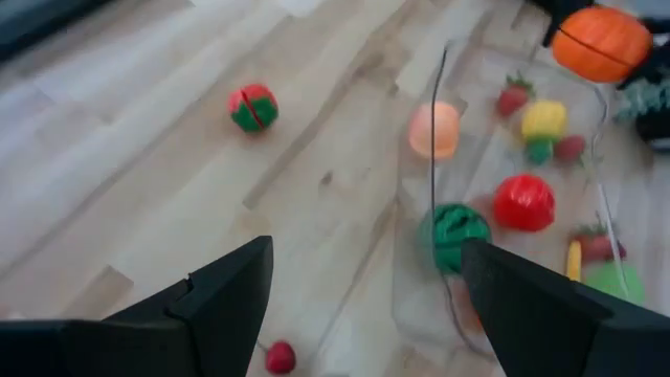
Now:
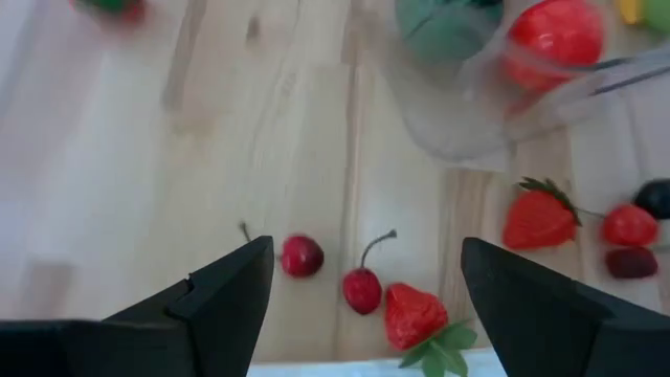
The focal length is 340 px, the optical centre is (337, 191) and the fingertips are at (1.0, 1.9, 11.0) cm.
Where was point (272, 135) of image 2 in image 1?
[303, 258]
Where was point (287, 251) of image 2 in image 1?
[271, 353]
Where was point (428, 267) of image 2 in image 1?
out of view
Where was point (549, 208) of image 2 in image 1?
out of view
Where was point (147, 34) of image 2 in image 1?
[258, 149]
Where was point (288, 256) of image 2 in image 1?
[271, 356]
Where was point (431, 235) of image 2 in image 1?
out of view
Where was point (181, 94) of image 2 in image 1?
[258, 201]
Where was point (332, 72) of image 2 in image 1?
[362, 235]
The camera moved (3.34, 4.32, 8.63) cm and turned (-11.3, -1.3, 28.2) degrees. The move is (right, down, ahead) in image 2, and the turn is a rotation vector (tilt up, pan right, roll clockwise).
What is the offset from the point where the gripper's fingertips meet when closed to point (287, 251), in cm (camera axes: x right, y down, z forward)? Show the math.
Match in image 1: (271, 353)
Lens distortion: small
Corrected for the turn = (271, 353) rotated by (11.3, 1.3, -28.2) degrees = (346, 288)
Shift in x = 346 − 287 = 59 px
Pixels from centre = 346 − 337 = 9 px
Depth = (focal length × move right − pixels from centre × move ahead) / shift = (340 × 3.34 − 9 × 8.63) / 59 = (1135.6 − 77.67) / 59 = 1057.93 / 59 = 17.9 cm
Right of the camera = (x − centre x) × depth / focal length = (287 − 337) × 17.9 / 340 = -2.6 cm
Down from the camera = (y − centre y) × depth / focal length = (251 − 191) × 17.9 / 340 = 3.2 cm
From the fingertips = (right, down, depth) − fingertips = (-2.6, 3.2, 17.9) − (1.0, 1.9, 11.0) = (-3.6, 1.3, 6.9) cm
Would closing now pinch that exact spot? no
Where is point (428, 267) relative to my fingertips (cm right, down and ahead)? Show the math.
Match in image 1: out of view, so can't triangulate
Estimated depth ≈ 19.2 cm
Right of the camera = (x − centre x) × depth / focal length = (428 − 337) × 19.2 / 340 = 5.1 cm
Down from the camera = (y − centre y) × depth / focal length = (267 − 191) × 19.2 / 340 = 4.3 cm
From the fingertips = (right, down, depth) − fingertips = (5.1, 4.3, 19.2) − (1.0, 1.9, 11.0) = (4.1, 2.4, 8.2) cm
Would closing now pinch that exact spot? no
